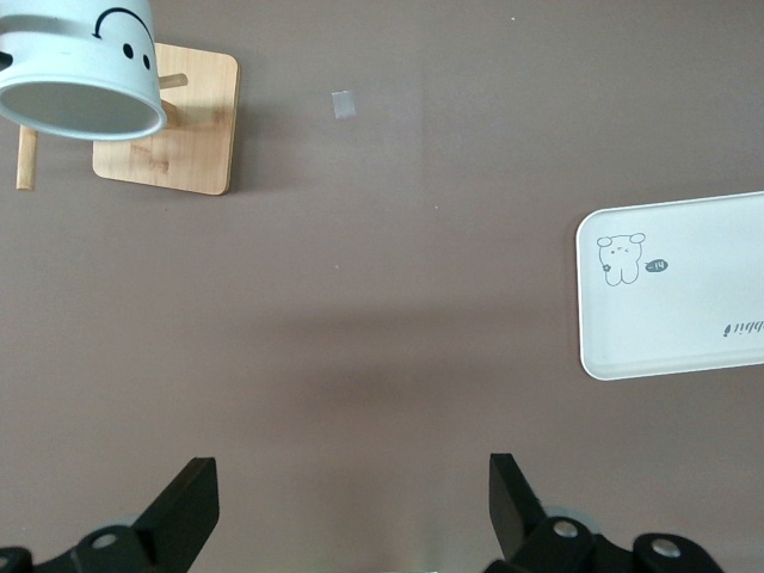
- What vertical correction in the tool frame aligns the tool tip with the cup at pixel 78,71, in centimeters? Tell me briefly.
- Move 17.9 centimeters up.
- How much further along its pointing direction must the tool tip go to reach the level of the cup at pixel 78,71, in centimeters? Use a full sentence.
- Measured along the approach axis, the fingertips are short of the cup at pixel 78,71 by 11.4 centimeters.
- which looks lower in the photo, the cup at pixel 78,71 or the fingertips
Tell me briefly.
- The fingertips are lower in the photo.
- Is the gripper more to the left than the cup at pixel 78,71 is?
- No.
